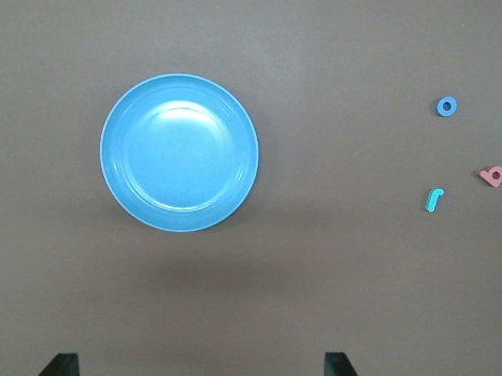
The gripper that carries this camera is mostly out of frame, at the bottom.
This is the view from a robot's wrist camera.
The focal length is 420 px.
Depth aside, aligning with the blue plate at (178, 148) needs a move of 5.4 centimeters to the left and 10.1 centimeters up.
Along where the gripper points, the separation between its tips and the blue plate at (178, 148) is 37.8 centimeters.
